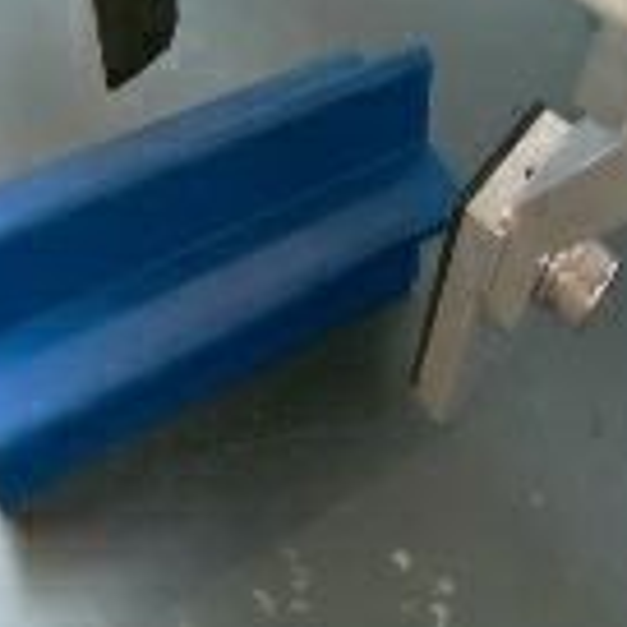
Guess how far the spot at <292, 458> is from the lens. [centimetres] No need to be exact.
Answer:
15
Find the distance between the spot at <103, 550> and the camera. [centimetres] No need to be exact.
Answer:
13
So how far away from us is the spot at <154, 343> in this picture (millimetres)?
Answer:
120
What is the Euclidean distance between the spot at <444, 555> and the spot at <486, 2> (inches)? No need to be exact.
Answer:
6
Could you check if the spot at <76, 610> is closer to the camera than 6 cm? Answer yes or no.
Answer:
No.
